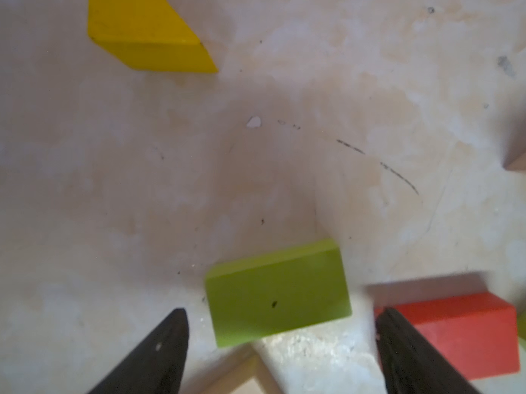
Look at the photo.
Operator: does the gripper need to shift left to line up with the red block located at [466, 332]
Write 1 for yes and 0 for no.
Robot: 0
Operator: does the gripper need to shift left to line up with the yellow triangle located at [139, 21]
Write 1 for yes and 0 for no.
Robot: 1
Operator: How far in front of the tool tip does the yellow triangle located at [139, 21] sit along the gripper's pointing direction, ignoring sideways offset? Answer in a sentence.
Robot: Along where the gripper points, the separation between its tips and the yellow triangle located at [139, 21] is 4.6 cm.
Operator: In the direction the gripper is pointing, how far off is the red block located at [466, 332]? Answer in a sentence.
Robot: Depth-wise, along the approach, the red block located at [466, 332] lies in front of the fingers by 1.1 cm.
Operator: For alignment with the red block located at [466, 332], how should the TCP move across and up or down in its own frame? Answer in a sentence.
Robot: The alignment correction needed for the red block located at [466, 332] in the end effector's frame is 8.3 cm right and 2.1 cm down.
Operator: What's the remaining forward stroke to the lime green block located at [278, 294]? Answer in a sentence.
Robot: Counting only the direction the gripper points, the lime green block located at [278, 294] is ahead of the jaw tips by 1.2 cm.
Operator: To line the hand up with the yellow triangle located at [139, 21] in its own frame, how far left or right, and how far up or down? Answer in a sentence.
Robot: To center the yellow triangle located at [139, 21] on the tool axis, the gripper moves 5.2 cm left and 9.4 cm up.
